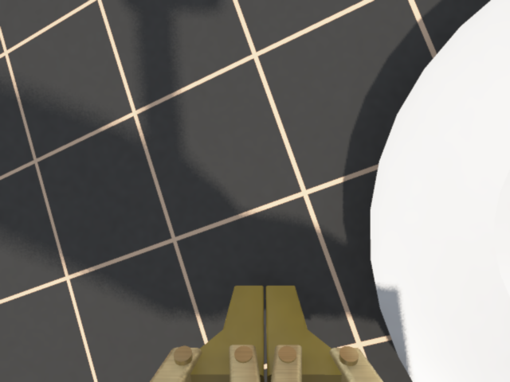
- Could you work out how far sideways the hand must move to line up with the surface at (95, 297), in mm? Format: JSON Count right as positive.
- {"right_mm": -72}
- vertical offset, wrist-cam image, gripper line to the surface at (406, 32)
In mm, please. Format: JSON Count down as positive.
- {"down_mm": -83}
- To get my fingers lined up with the surface at (406, 32), which way and how far do I move sideways, in mm? Format: JSON Use signs: + is right.
- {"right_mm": 47}
